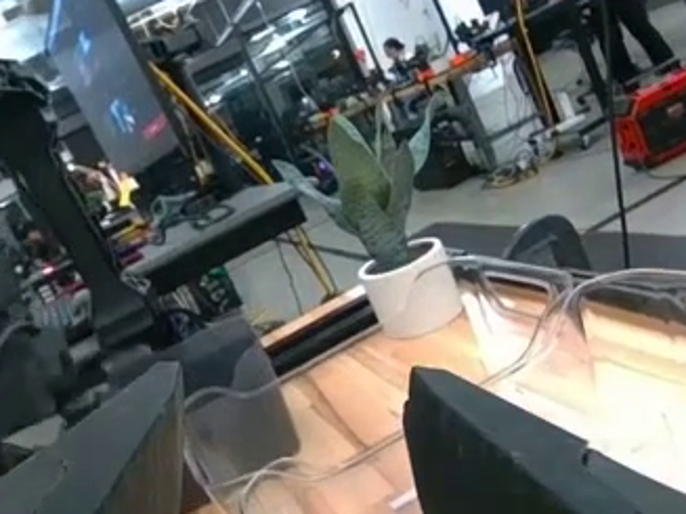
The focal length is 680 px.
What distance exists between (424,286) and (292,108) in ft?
13.15

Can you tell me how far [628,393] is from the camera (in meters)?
0.47

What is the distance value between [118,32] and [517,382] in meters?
0.93

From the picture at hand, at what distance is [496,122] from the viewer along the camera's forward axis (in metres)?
4.11

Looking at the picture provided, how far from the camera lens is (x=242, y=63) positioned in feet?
14.80

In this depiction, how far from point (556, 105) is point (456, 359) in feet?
12.47

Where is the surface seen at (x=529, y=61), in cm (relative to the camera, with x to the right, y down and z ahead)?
(104.3, -111.1, 408.9)

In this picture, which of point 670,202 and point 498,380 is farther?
point 670,202

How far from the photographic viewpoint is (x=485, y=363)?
0.59m

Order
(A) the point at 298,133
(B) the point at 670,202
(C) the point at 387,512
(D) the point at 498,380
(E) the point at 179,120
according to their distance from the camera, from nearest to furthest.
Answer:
(C) the point at 387,512
(D) the point at 498,380
(E) the point at 179,120
(B) the point at 670,202
(A) the point at 298,133

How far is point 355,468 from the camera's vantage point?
0.51 metres

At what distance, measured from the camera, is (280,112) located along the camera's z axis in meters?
4.54

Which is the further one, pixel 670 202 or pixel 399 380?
pixel 670 202

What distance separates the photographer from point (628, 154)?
140.85 inches

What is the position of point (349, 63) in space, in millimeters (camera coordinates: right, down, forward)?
(25, -1297, 4648)

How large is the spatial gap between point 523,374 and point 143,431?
1.655ft

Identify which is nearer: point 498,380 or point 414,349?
point 498,380

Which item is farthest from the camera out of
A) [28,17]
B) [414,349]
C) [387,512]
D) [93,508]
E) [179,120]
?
[28,17]

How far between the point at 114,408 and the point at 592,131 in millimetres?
4322

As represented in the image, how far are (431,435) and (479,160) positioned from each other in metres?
4.25

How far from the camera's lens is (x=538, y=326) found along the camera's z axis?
2.030 feet

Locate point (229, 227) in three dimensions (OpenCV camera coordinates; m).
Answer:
(-0.187, -0.047, 1.093)

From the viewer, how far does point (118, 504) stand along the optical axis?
0.06 metres
